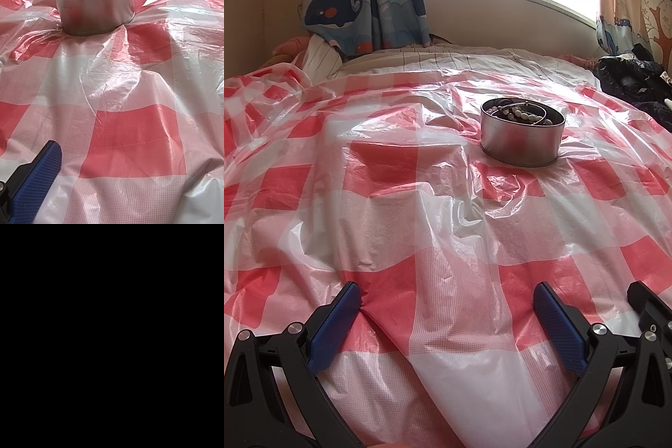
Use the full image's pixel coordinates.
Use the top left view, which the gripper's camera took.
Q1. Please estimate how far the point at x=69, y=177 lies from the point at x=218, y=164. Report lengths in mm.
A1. Around 83 mm.

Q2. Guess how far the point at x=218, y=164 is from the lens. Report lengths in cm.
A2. Estimated at 10.5 cm.

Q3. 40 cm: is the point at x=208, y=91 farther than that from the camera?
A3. No

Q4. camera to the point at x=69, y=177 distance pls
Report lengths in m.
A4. I'd estimate 0.112 m.

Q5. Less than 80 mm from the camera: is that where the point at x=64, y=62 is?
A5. No

